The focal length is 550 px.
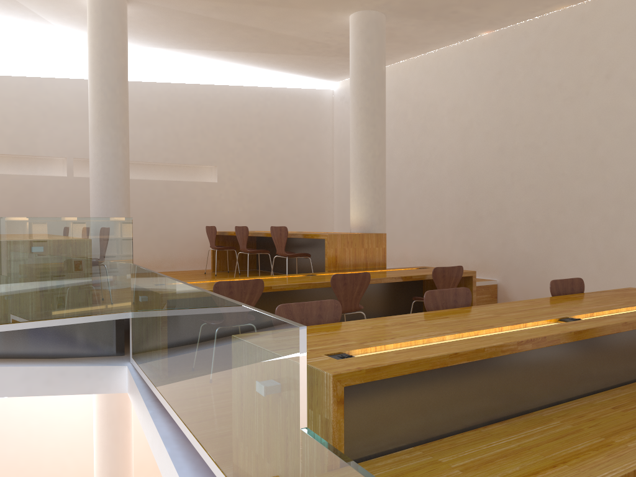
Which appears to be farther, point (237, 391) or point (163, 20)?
point (163, 20)

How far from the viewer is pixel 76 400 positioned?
7.71 m

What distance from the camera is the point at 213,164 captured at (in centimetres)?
873

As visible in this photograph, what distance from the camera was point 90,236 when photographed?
4308 millimetres

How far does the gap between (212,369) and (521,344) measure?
1.36 meters

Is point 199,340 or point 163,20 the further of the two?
point 163,20

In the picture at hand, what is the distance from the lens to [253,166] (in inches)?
358

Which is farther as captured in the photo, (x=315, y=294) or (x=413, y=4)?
(x=413, y=4)

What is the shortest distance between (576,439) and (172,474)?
6.95ft

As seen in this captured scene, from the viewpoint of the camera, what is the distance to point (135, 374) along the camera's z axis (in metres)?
4.30

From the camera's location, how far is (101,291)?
172 inches

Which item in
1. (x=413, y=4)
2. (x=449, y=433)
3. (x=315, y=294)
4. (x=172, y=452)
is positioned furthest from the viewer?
(x=413, y=4)

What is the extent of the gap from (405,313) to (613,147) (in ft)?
8.96

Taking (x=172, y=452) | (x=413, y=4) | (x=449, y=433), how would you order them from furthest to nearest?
(x=413, y=4), (x=172, y=452), (x=449, y=433)

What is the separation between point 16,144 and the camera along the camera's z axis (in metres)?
7.26

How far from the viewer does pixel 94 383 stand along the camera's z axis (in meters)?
4.32

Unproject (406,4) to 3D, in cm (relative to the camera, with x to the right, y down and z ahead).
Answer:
(99, -262, 616)

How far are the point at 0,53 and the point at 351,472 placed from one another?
308 inches

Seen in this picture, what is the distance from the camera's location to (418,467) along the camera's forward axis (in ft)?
5.90

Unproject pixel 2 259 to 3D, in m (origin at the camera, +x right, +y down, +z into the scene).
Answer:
(-2.27, 0.15, 3.95)

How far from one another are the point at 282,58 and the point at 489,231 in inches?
156

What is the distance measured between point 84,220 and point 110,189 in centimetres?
192

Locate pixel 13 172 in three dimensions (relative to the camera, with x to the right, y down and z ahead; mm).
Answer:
(-4108, -894, 7442)
